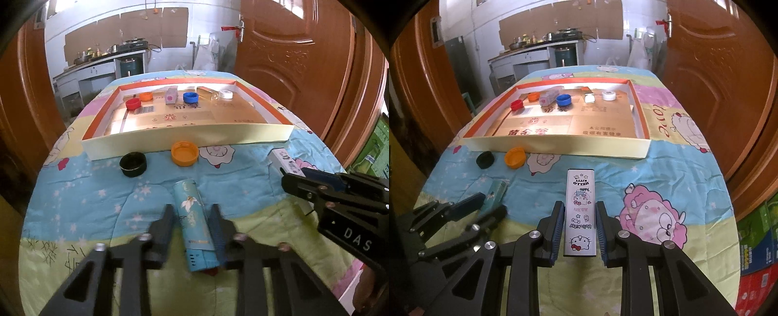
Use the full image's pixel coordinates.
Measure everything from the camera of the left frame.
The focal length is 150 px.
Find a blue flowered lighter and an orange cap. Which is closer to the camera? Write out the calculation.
Blue flowered lighter: pixel (194, 219), depth: about 11.4 cm
Orange cap: pixel (185, 153), depth: about 16.7 cm
Compare the depths: 11.4 < 16.7
Closer to the camera: blue flowered lighter
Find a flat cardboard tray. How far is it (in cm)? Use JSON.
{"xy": [185, 137], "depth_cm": 17.1}
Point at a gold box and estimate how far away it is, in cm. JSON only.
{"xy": [207, 93], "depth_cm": 28.2}
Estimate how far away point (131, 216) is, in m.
0.12
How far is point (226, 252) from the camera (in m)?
0.07
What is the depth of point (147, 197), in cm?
13.6
